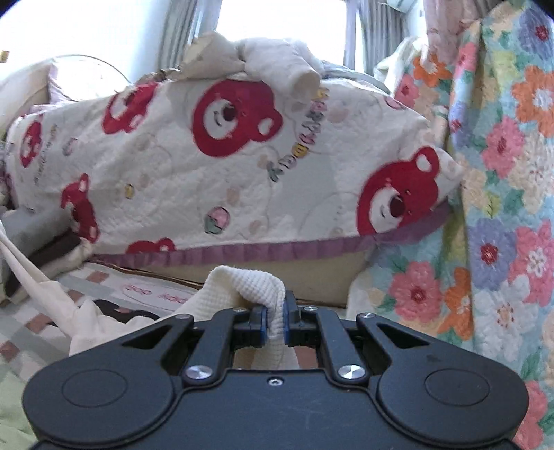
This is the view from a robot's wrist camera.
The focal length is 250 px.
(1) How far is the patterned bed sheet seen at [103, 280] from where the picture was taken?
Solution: roughly 0.649 m
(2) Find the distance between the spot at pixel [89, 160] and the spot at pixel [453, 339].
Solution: roughly 1.107 m
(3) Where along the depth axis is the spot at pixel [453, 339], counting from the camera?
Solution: roughly 0.416 m
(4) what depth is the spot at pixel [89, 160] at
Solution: roughly 0.652 m
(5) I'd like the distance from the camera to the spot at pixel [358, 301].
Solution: roughly 0.590 m
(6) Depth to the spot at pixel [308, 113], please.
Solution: roughly 0.552 m
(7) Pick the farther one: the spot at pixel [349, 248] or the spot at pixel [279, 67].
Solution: the spot at pixel [349, 248]
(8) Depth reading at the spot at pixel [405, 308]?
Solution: roughly 0.551 m
